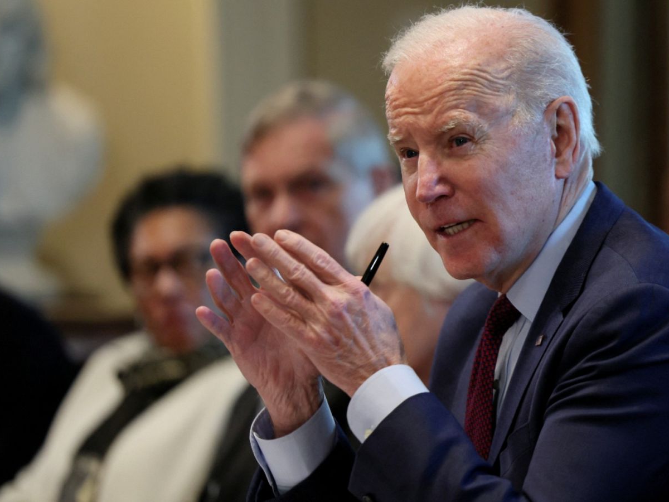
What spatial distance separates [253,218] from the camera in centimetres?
651

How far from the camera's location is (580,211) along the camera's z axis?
3314 mm

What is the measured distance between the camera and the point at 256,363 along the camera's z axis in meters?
3.39

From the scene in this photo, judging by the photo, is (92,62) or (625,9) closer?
(625,9)

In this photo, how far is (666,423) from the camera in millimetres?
2780

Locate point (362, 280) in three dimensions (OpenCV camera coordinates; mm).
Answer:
(42, 44, 3209)

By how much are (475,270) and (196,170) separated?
4.51 metres

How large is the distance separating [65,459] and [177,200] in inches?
38.4

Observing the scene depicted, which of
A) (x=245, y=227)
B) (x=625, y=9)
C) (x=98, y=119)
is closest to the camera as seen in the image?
(x=245, y=227)

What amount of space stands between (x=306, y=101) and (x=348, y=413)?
3625mm

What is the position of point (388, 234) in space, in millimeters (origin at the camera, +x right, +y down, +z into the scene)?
(117, -35, 4569)

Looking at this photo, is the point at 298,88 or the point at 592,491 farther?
the point at 298,88

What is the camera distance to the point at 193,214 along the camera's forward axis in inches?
280

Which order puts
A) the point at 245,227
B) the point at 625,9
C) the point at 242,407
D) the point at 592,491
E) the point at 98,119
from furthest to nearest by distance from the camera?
the point at 98,119
the point at 625,9
the point at 245,227
the point at 242,407
the point at 592,491

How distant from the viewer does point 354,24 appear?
10.3m

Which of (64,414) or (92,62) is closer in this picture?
(64,414)

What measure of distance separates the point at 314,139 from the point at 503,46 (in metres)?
3.32

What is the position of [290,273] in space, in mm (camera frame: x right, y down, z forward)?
(-62, 31, 2991)

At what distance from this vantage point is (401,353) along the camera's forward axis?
309 centimetres

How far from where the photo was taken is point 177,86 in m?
11.2

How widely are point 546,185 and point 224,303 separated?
0.57 meters

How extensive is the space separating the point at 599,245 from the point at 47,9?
27.8 feet

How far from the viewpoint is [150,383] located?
6683 millimetres
